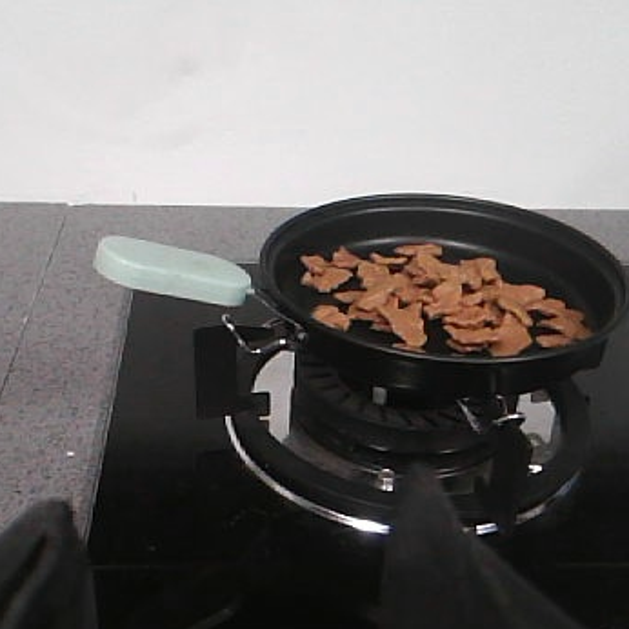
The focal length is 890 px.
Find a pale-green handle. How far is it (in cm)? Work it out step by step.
Pixel: (139, 264)
Opposite edges: (97, 256), (251, 288)
Size in pixels = √((251 − 97)² + (288 − 256)²) = 157 px
Actual size ≈ 6.3 cm
Depth = focal length × actual size ÷ size in pixels = 890 × 6.3 ÷ 157 = 35.7 cm
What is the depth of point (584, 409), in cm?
44.0
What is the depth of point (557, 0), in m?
0.60
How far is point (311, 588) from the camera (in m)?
0.36
